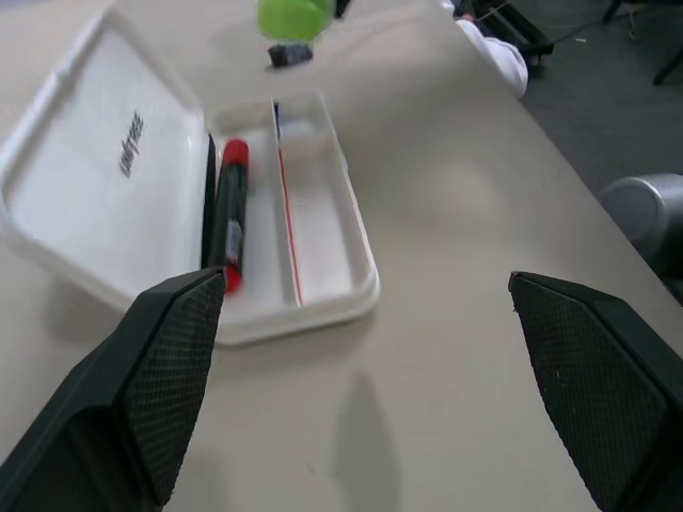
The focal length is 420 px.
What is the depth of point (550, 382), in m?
0.084
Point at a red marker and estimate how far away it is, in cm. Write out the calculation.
Position in the image: (232, 213)
Edge pixels: (213, 214), (244, 216)
Span in pixels = √((244 − 213)² + (216 − 214)²) = 31 px
Actual span ≈ 1.6 cm
Distance from the camera = focal length × actual span ÷ span in pixels = 420 × 1.6 ÷ 31 = 21.7 cm
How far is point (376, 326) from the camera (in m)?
0.193
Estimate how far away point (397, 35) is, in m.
0.384
